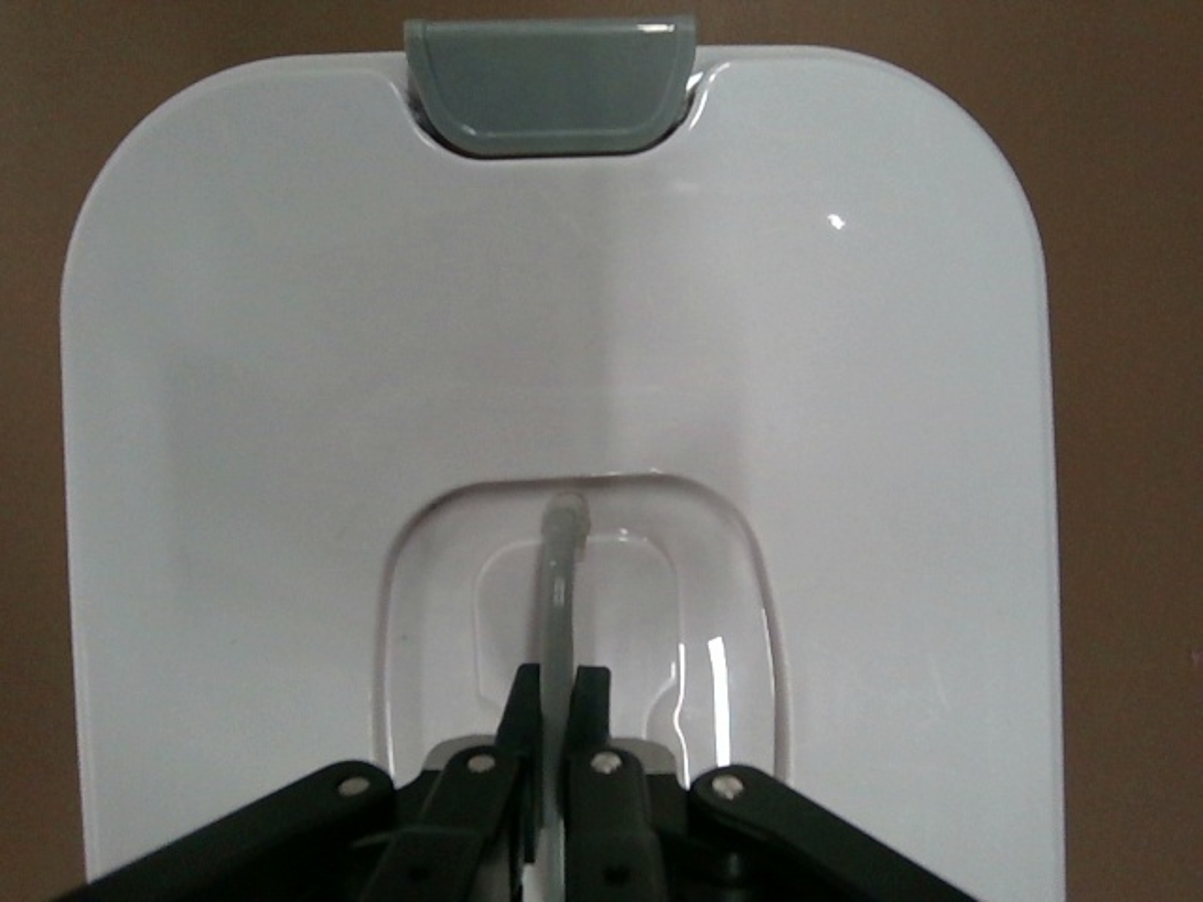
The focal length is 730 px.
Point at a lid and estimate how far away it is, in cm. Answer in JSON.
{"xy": [284, 376], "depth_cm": 16.3}
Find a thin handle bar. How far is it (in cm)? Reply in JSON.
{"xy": [561, 553], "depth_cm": 16.4}
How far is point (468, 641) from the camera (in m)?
0.171
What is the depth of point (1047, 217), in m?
0.321
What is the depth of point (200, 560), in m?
0.167
